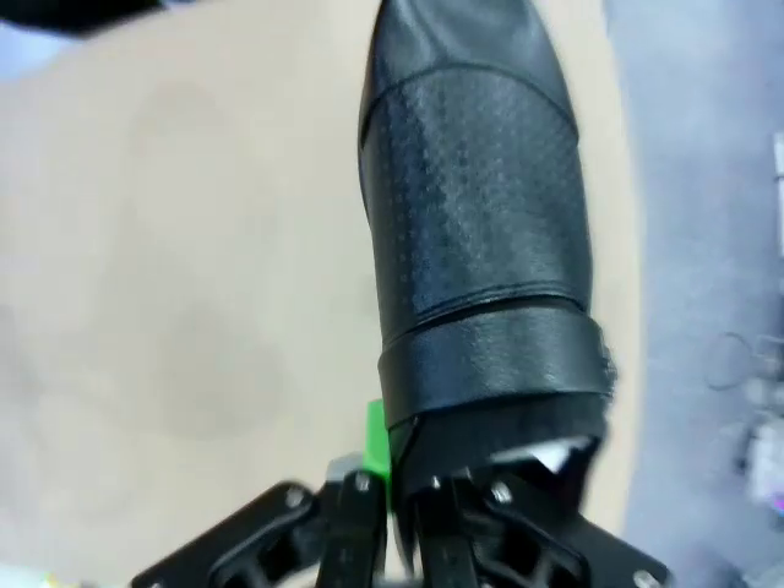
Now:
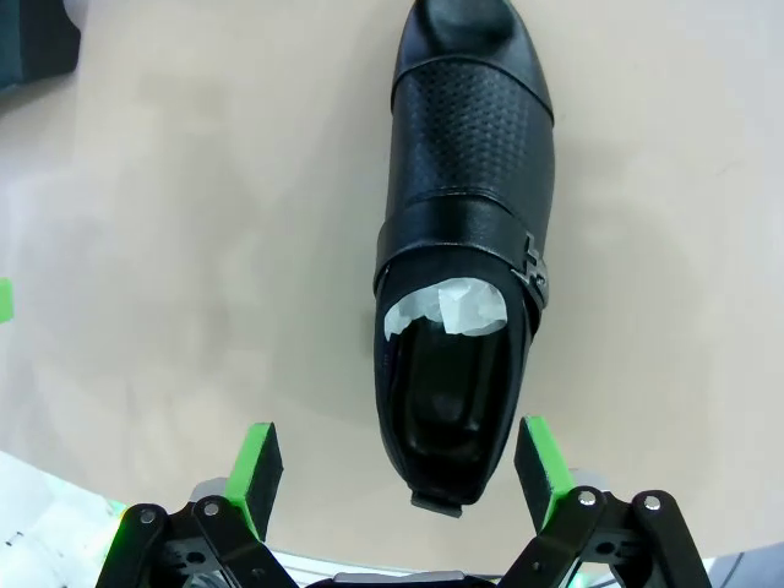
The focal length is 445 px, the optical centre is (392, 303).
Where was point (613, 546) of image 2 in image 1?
on the gripper
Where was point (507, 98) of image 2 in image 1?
moved
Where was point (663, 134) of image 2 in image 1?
[266, 303]
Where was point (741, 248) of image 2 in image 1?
[360, 371]
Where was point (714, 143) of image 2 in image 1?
[314, 297]
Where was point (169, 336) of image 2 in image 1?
[24, 468]
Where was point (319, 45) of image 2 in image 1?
[46, 280]
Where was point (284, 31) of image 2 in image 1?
[27, 269]
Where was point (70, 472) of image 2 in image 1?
out of view
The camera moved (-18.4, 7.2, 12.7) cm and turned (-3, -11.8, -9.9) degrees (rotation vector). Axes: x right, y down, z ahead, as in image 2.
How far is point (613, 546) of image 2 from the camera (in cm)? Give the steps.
Same point in image 1: it moves with the camera, so can't triangulate
Depth by eye ≈ 8.4 cm
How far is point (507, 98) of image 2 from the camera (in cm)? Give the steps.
Same point in image 1: it moved, so can't triangulate
Depth by eye ≈ 17.9 cm
